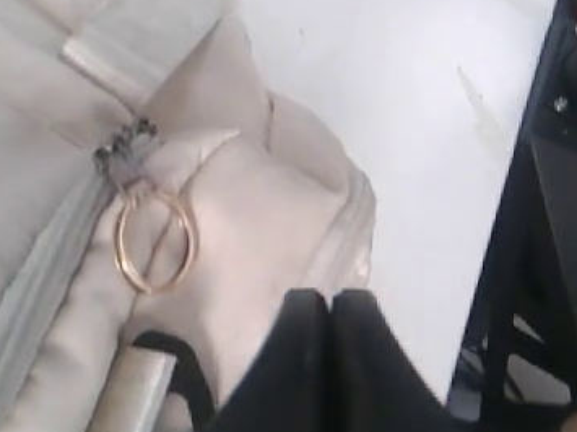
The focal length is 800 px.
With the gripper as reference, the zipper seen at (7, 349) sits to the left.
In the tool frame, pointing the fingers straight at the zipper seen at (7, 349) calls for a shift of 79 mm to the left and 49 mm down.
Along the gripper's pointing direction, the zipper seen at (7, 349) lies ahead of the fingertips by 68 mm.
